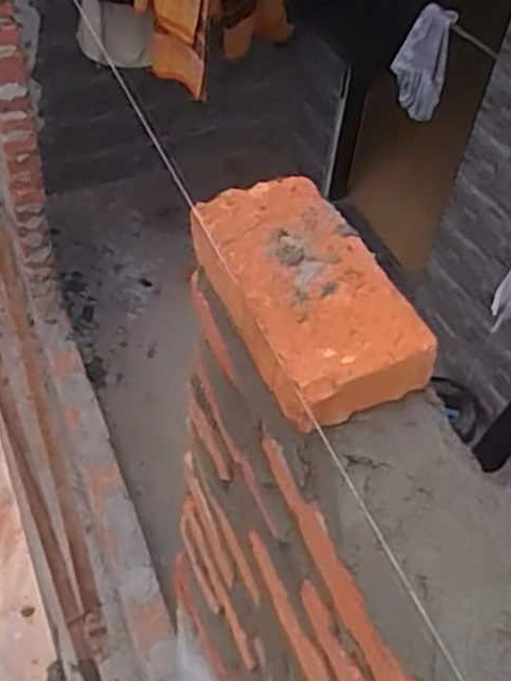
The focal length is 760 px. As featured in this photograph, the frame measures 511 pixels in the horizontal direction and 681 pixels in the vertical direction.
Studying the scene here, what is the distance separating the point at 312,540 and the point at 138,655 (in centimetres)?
188.0

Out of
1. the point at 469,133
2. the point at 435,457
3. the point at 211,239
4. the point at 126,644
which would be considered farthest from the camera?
the point at 469,133

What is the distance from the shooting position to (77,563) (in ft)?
5.325

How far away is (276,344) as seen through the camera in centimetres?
48.3

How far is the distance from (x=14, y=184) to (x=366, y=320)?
206.8cm

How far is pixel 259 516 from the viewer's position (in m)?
0.633

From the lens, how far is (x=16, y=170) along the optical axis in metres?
2.303

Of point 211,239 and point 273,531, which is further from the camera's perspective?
point 273,531

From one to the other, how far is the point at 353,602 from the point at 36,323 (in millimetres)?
2458

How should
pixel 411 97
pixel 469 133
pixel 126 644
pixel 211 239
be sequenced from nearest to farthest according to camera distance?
pixel 211 239 < pixel 411 97 < pixel 126 644 < pixel 469 133

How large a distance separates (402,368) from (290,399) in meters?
0.072

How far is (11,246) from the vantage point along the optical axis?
2.581 m

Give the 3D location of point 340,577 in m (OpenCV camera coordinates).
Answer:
(0.051, 0.146, 0.490)

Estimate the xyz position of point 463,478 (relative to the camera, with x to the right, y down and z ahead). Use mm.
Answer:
(123, 82, 482)

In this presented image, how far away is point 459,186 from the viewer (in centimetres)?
273.3

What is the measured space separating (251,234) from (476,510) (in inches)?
9.14

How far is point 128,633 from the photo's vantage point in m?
2.231

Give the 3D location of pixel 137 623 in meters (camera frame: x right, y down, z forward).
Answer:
(-0.344, 0.803, 2.207)

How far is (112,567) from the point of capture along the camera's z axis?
231.6 cm

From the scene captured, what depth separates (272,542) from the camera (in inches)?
24.09

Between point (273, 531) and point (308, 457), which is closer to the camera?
point (308, 457)

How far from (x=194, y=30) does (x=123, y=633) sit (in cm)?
182.6
